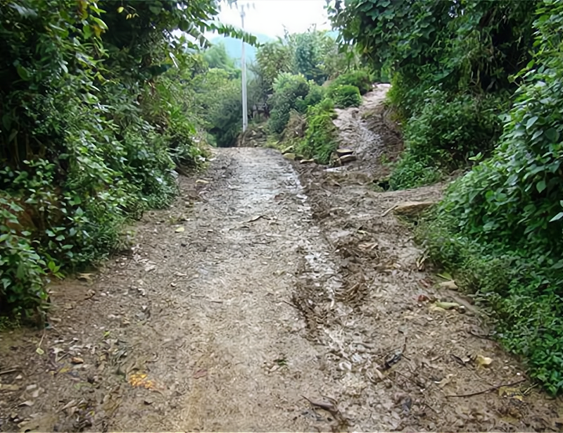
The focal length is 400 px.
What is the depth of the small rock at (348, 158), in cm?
725.4
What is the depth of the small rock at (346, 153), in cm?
756.2
